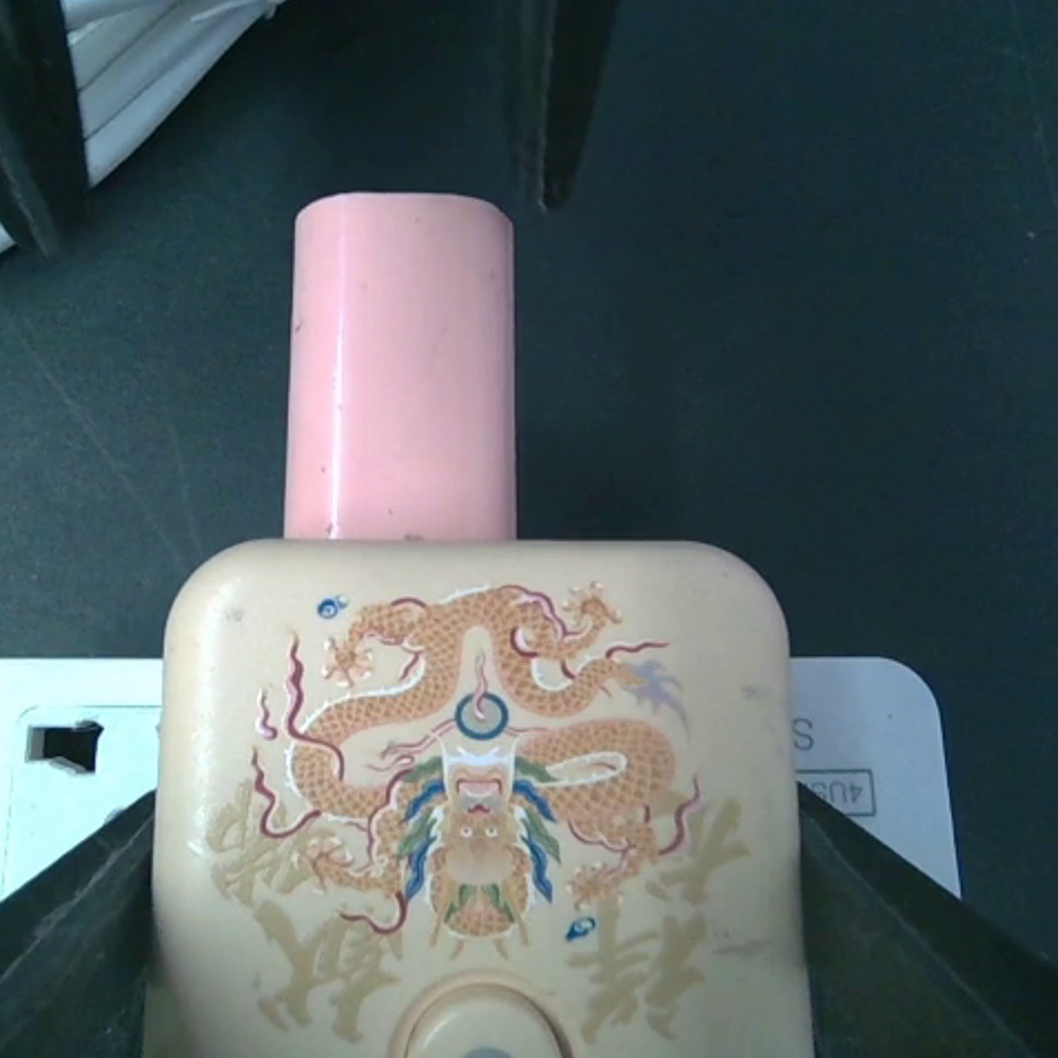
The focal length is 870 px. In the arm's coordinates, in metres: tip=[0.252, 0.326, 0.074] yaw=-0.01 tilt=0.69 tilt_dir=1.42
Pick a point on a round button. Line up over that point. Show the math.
Round button: pixel (484, 1019)
Going straight down, the gripper lands at: (473, 830)
Error right in the image: about -0.002 m
Error up in the image: about -0.012 m
Image right, in the arm's axes = (cos(yaw), sin(yaw)) = (cos(-0.01), sin(-0.01)) = (1.000, -0.010)
Image up, in the arm's axes = (-sin(yaw), cos(yaw)) = (0.010, 1.000)
Move = error right * image right + error up * image up = -0.002 * (1.000, -0.010) + (-0.012) * (0.010, 1.000) = (-0.002, -0.012) m
New position = tip + move = (0.252, 0.326) + (-0.002, -0.012) = (0.250, 0.314) m
Distance to move = sqrt((-0.002)^2 + (-0.012)^2) = 0.012 m
Lined up before moving (within 0.02 m)? 0.012 < 0.02, so yes
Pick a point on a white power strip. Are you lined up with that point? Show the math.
White power strip: pixel (41, 746)
Going straight down, the gripper lands at: (473, 830)
Error right in the image: about -0.062 m
Error up in the image: about 0.008 m
Image right, in the arm's axes = (cos(yaw), sin(yaw)) = (cos(-0.01), sin(-0.01)) = (1.000, -0.010)
Image up, in the arm's axes = (-sin(yaw), cos(yaw)) = (0.010, 1.000)
Move = error right * image right + error up * image up = -0.062 * (1.000, -0.010) + 0.008 * (0.010, 1.000) = (-0.062, 0.009) m
New position = tip + move = (0.252, 0.326) + (-0.062, 0.009) = (0.190, 0.335) m
Distance to move = sqrt((-0.062)^2 + 0.009^2) = 0.063 m
Lined up (within 0.02 m)? 0.063 >= 0.02, so no
